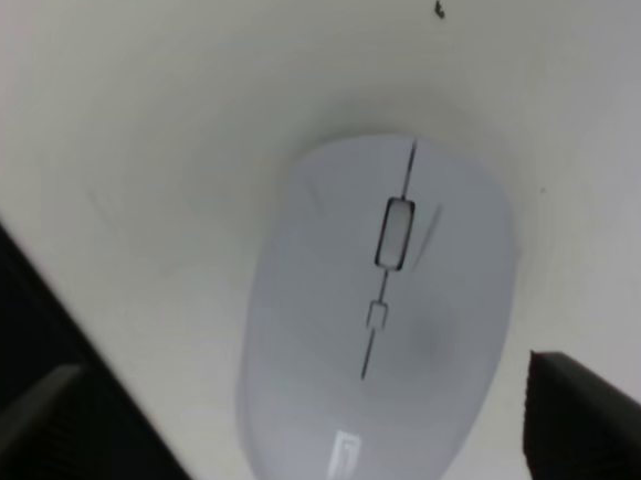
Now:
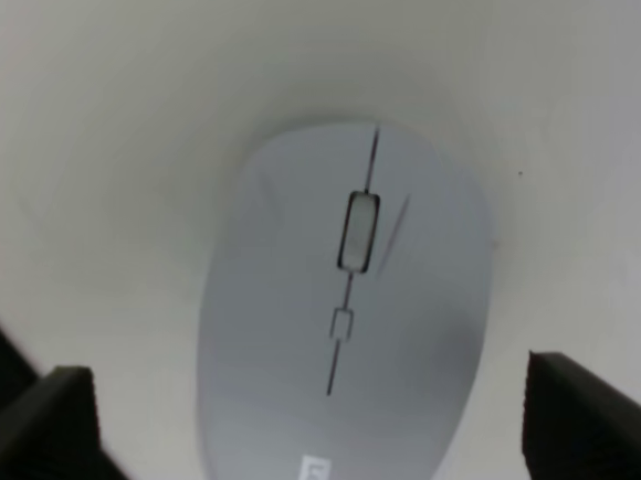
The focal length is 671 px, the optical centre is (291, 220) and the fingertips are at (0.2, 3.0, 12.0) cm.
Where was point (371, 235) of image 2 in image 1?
[406, 237]
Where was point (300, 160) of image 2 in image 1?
[342, 167]
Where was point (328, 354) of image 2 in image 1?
[363, 341]
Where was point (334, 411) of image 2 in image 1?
[366, 393]
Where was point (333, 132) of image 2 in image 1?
[374, 144]
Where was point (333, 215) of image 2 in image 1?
[371, 218]
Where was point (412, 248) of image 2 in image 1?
[442, 252]
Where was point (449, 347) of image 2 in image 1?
[471, 343]
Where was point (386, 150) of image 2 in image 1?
[422, 161]
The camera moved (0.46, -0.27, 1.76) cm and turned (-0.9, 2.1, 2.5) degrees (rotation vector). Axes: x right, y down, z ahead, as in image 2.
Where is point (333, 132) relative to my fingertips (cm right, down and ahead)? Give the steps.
Same point in image 1: (374, 144)
Lens distortion: small
With the camera's turn undone = (374, 144) rotated by (0.9, -2.1, -2.5) degrees = (346, 131)
Shift in x = 346 - 333 = 13 px
Pixels from centre = 346 - 291 = 55 px
Depth = (focal length · move right - pixels from centre · move ahead) / shift = (671 · 0.46 - 55 · 1.76) / 13 = (308.66 - 96.8) / 13 = 211.86 / 13 = 16.3 cm
Right of the camera = (x - centre x) · depth / focal length = (333 - 291) · 16.3 / 671 = 1.0 cm
Down from the camera = (y - centre y) · depth / focal length = (132 - 220) · 16.3 / 671 = -2.1 cm
Offset = (right, down, depth) - fingertips = (1.0, -2.1, 16.3) - (0.2, 3.0, 12.0) = (0.8, -5.1, 4.3) cm
If I closed now, would that point be between the fingertips? no
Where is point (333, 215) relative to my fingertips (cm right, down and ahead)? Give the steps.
Same point in image 1: (371, 218)
Lens distortion: small
With the camera's turn undone = (371, 218) rotated by (0.9, -2.1, -2.5) degrees = (346, 205)
Shift in x = 346 - 333 = 13 px
Pixels from centre = 346 - 291 = 55 px
Depth = (focal length · move right - pixels from centre · move ahead) / shift = (671 · 0.46 - 55 · 1.76) / 13 = (308.66 - 96.8) / 13 = 211.86 / 13 = 16.3 cm
Right of the camera = (x - centre x) · depth / focal length = (333 - 291) · 16.3 / 671 = 1.0 cm
Down from the camera = (y - centre y) · depth / focal length = (215 - 220) · 16.3 / 671 = -0.1 cm
Offset = (right, down, depth) - fingertips = (1.0, -0.1, 16.3) - (0.2, 3.0, 12.0) = (0.8, -3.1, 4.3) cm
If I closed now, would that point be between the fingertips? no
